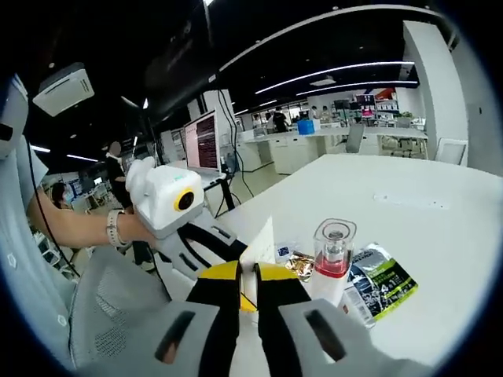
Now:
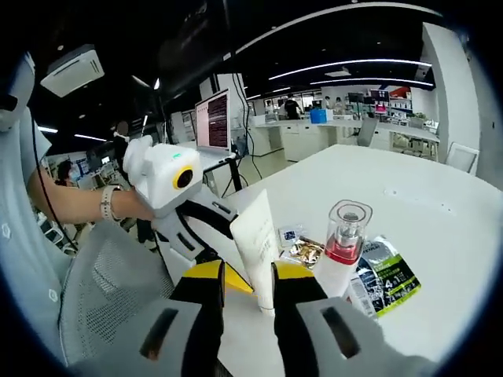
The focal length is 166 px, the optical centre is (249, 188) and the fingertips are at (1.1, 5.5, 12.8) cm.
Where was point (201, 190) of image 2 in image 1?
[202, 213]
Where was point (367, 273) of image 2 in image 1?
[362, 281]
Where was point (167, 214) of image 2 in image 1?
[168, 234]
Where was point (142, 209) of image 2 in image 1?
[145, 231]
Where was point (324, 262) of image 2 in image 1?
[315, 278]
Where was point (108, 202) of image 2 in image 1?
[113, 225]
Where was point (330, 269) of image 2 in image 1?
[321, 284]
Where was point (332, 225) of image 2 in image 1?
[318, 243]
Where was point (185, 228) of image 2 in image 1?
[188, 249]
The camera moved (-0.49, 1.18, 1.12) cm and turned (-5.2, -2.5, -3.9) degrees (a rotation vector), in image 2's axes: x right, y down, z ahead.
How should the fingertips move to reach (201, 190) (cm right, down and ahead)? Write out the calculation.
In image 1: (202, 213)
Lens distortion: small
Without the rotation = (202, 213) rotated by (5.2, 2.5, 3.9) degrees = (209, 195)
Shift in x = 209 - 201 = 8 px, too small to triangulate
Depth ~ 21.2 cm
Right of the camera ~ -6.4 cm
Down from the camera ~ 0.3 cm
Offset = (right, down, depth) - fingertips = (-6.4, 0.3, 21.2) - (1.1, 5.5, 12.8) = (-7.5, -5.2, 8.4) cm
Would the fingertips close on that exact spot? no
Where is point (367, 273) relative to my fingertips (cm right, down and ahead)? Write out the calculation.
In image 1: (362, 281)
Lens distortion: too large to triangulate
Depth ~ 19.6 cm
Right of the camera ~ 19.6 cm
Down from the camera ~ 14.3 cm
Offset = (right, down, depth) - fingertips = (19.6, 14.3, 19.6) - (1.1, 5.5, 12.8) = (18.5, 8.8, 6.8) cm
Would the fingertips close on that exact spot? no
